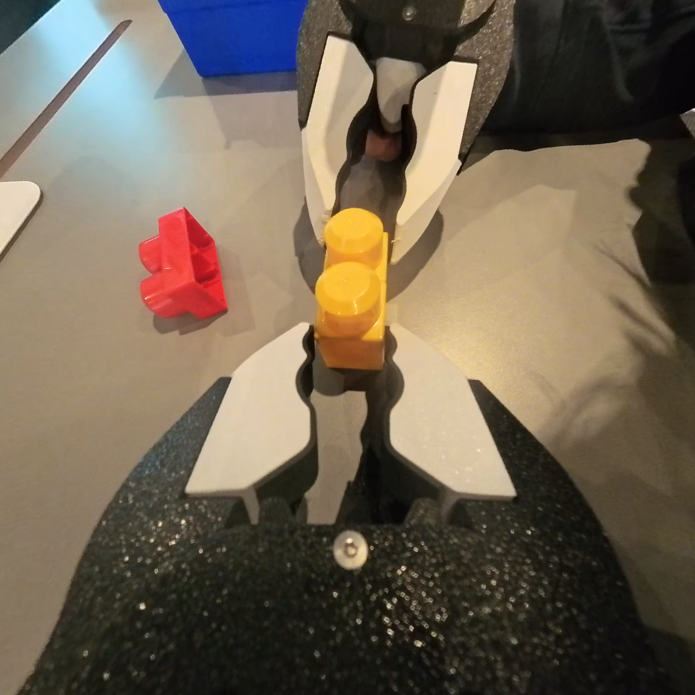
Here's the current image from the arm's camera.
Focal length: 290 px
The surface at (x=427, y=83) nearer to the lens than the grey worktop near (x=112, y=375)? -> yes
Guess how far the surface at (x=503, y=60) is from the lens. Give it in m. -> 0.131 m
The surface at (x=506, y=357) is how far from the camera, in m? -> 0.156 m
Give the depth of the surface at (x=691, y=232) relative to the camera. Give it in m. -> 0.177 m
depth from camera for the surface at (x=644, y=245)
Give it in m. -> 0.177 m
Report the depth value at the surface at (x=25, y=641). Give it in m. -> 0.124 m
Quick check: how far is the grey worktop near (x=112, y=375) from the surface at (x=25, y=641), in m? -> 0.119 m
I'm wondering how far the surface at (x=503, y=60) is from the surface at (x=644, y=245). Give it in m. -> 0.137 m
